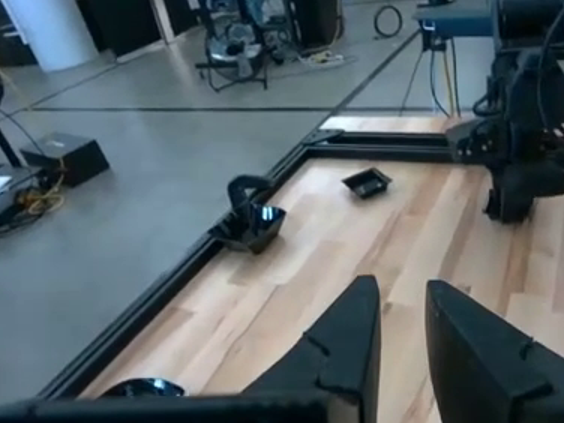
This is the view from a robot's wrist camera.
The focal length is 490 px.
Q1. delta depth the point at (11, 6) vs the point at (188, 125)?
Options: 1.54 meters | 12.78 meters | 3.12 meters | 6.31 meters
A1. 1.54 meters

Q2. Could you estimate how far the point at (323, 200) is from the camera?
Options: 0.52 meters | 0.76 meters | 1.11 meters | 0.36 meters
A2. 0.76 meters

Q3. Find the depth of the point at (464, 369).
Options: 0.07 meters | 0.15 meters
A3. 0.07 meters

